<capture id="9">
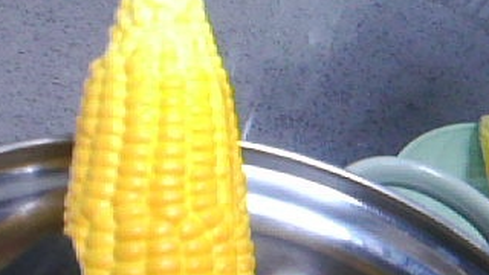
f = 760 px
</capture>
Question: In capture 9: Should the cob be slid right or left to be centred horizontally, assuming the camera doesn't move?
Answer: right

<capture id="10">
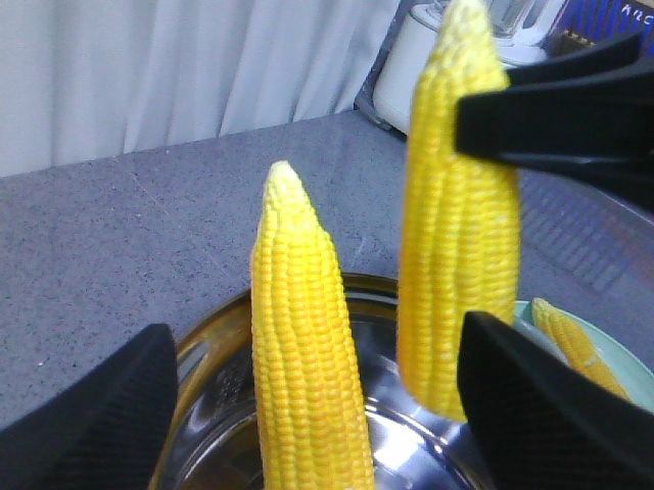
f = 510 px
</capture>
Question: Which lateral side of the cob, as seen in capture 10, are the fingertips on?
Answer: left

